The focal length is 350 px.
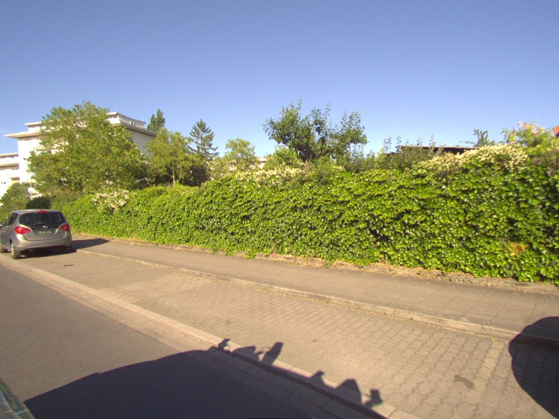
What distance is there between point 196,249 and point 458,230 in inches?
285

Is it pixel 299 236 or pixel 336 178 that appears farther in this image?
pixel 299 236

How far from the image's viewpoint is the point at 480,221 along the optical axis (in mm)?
5721

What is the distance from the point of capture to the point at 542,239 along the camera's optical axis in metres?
5.14

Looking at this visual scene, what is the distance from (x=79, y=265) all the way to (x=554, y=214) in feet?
34.2

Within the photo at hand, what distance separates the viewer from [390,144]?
7067 mm

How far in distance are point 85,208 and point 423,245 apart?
16.8 meters

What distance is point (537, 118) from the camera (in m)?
7.63

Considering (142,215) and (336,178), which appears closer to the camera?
(336,178)

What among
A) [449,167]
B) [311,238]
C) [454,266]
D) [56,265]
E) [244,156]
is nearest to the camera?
[454,266]

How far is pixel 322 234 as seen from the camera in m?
7.49

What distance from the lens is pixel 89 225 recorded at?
1751 centimetres

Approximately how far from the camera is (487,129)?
87.1 feet

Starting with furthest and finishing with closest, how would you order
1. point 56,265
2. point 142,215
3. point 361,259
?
point 142,215 > point 56,265 > point 361,259

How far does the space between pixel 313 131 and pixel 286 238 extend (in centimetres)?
282

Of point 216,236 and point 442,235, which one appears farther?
point 216,236

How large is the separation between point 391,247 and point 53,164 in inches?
1882

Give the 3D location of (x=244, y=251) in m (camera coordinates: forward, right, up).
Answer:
(9.20, -0.94, -1.09)

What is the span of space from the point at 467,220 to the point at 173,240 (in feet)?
29.7

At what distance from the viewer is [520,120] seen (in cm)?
780

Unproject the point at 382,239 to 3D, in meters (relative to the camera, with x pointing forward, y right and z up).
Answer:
(6.99, 2.04, -0.58)

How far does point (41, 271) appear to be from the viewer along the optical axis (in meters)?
8.53

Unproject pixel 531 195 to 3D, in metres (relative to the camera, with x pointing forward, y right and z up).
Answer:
(5.09, 3.61, 0.19)
